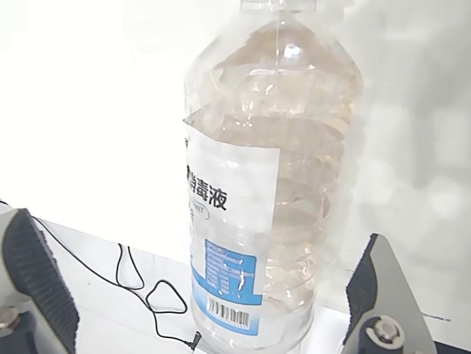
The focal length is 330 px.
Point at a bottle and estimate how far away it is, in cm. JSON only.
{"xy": [271, 93], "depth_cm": 9.5}
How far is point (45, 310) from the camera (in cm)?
9.3
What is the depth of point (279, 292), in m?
0.13
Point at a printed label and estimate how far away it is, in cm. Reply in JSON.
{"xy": [231, 181], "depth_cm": 11.0}
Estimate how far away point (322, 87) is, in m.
0.10
